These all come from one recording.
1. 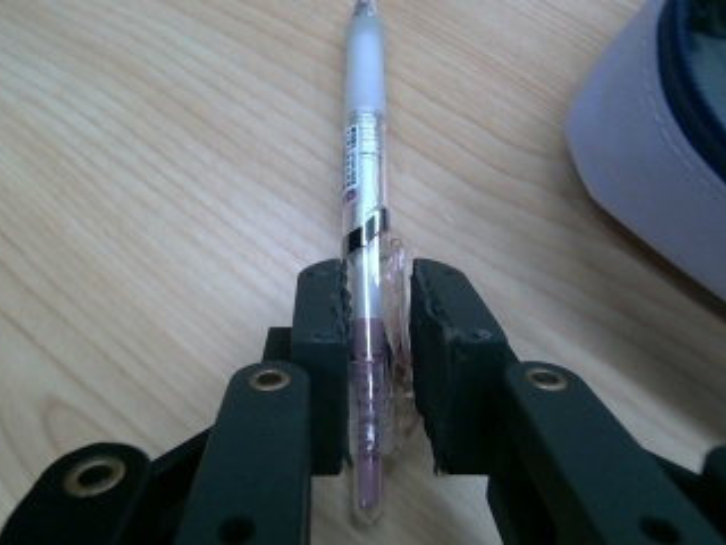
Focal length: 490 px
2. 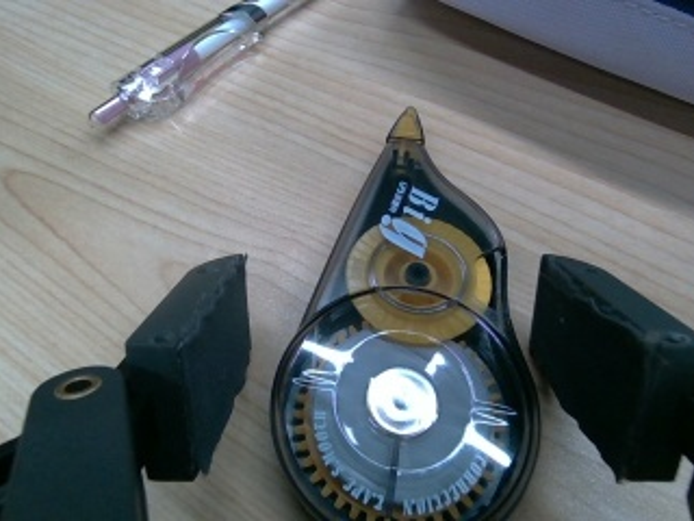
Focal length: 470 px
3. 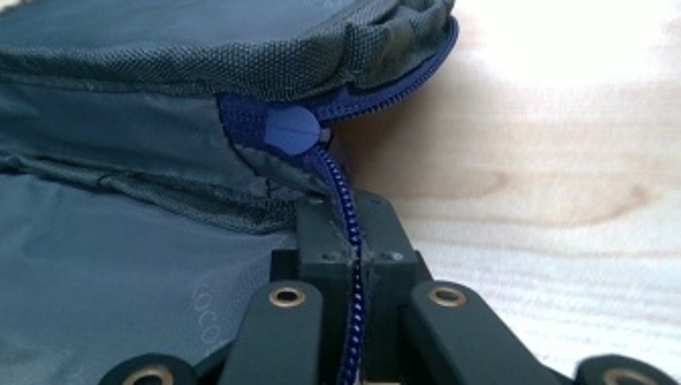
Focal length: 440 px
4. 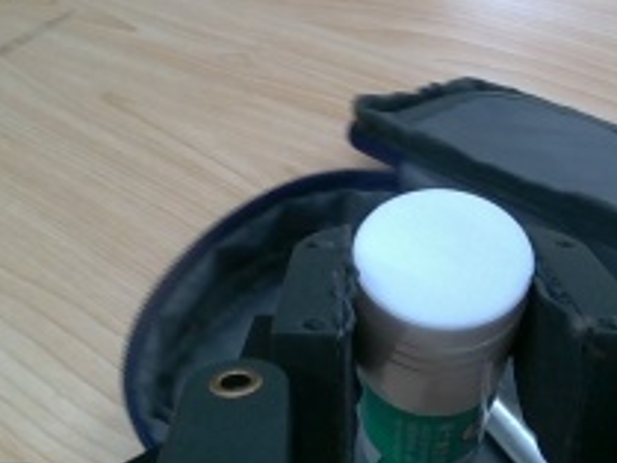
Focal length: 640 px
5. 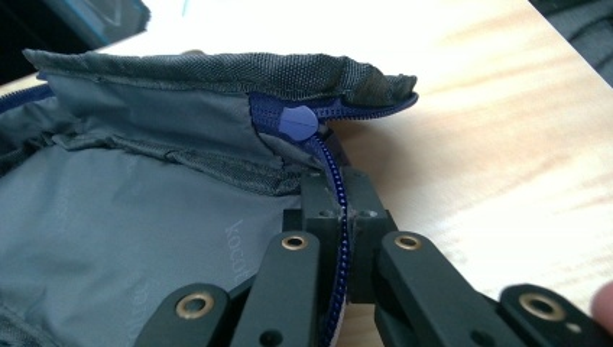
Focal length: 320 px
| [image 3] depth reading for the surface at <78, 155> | 5.6 inches. |
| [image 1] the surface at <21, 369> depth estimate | 4.2 inches. |
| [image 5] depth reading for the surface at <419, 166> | 6.2 inches. |
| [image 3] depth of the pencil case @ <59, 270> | 4.8 inches. |
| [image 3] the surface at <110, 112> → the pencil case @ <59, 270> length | 2.2 inches. |
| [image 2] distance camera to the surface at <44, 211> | 5.0 inches. |
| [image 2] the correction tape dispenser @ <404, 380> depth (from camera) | 3.0 inches. |
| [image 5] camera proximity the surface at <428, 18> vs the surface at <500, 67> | The surface at <500, 67>. |
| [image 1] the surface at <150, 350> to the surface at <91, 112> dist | 3.1 inches. |
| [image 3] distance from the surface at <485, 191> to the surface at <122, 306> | 4.0 inches. |
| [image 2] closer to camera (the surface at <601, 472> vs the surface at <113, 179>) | The surface at <601, 472>. |
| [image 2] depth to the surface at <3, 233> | 4.9 inches. |
